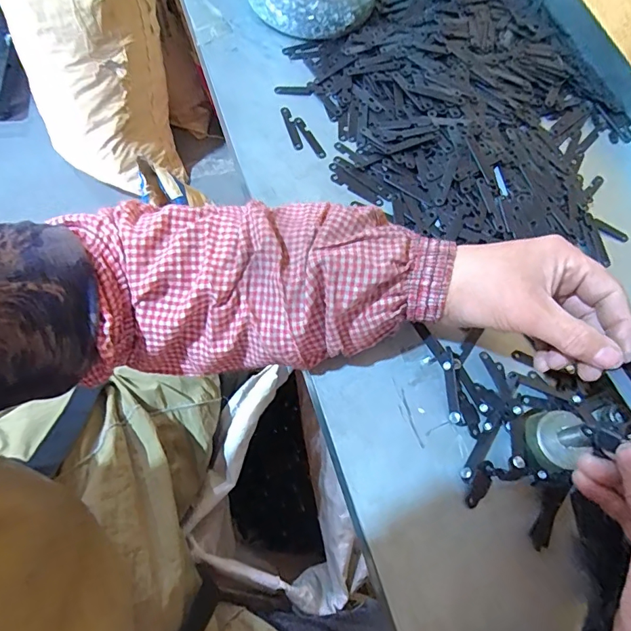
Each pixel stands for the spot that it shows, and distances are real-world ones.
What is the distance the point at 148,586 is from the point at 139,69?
113.5cm

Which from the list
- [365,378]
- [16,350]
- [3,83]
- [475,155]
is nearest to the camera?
[16,350]

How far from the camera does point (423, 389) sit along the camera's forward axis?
13.04 inches

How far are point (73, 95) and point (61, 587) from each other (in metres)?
1.147

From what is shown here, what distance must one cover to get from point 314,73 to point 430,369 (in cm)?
31.7

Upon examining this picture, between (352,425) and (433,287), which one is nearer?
(433,287)

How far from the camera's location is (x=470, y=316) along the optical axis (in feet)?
0.911

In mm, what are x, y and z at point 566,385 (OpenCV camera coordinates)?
(192, 54, 341)

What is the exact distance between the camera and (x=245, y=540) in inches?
31.10

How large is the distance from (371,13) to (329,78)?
11.0 centimetres

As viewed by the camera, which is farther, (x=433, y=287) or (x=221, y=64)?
(x=221, y=64)

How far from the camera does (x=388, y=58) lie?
0.442 m

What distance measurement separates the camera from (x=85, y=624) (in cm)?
24.6

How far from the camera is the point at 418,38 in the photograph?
17.92 inches

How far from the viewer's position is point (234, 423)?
2.000ft

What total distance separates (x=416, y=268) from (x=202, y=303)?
136 mm

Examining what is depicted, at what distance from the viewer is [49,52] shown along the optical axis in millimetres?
992

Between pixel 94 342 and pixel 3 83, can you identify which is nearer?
pixel 94 342

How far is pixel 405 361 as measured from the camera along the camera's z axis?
13.35 inches

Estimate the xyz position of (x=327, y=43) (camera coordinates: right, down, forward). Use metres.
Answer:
(0.013, -0.287, 0.471)

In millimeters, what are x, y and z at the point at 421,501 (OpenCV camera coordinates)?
(71, 125, 300)

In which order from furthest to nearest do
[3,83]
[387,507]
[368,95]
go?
[3,83]
[368,95]
[387,507]

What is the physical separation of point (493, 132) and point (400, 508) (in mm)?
336
